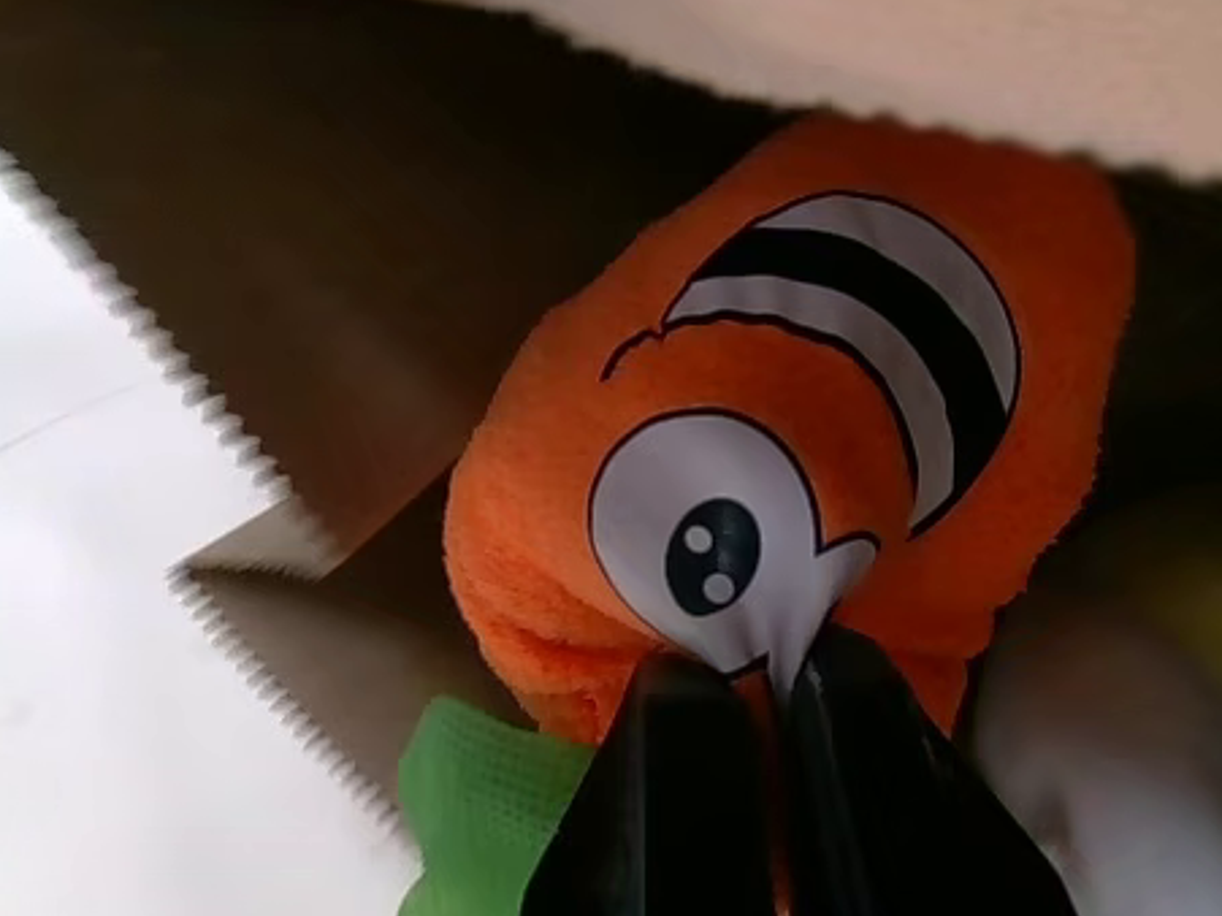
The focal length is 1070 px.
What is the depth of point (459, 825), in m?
0.105
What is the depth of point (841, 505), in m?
0.086
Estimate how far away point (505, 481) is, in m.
0.093
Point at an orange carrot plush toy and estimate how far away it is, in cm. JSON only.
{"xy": [816, 407], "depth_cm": 8.7}
